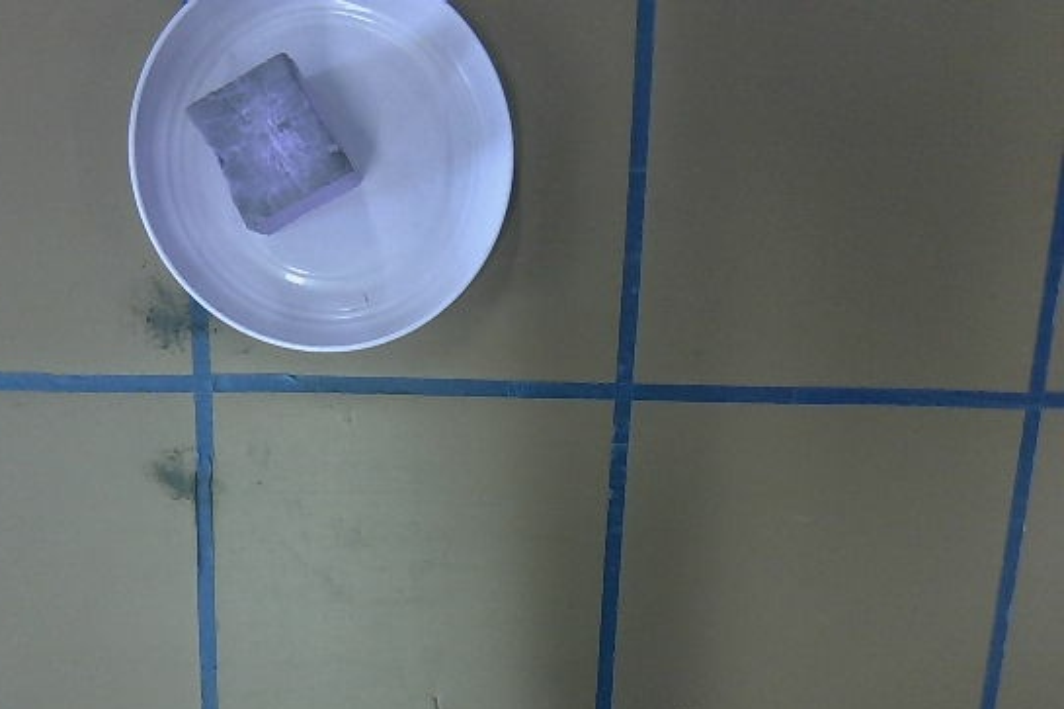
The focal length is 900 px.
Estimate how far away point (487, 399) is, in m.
0.520
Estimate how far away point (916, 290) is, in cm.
51.2
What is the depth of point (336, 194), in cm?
48.5
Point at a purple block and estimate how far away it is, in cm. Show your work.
Pixel: (286, 166)
Endpoints: (223, 173), (318, 119)
Apparent span = sqrt((318 - 223)^2 + (173 - 119)^2) = 109 px
Real span ≈ 5.2 cm
Depth = focal length * real span / apparent span = 900 * 5.2 / 109 = 42.9 cm
